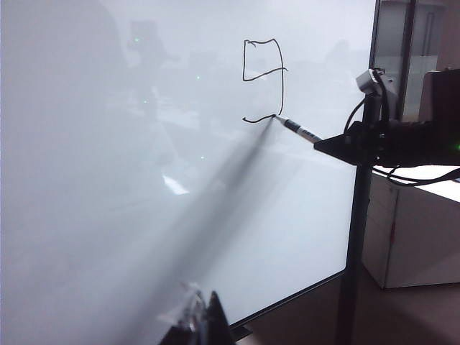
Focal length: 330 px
The distance from the fingertips to the whiteboard at (x=144, y=180) is 375 millimeters.
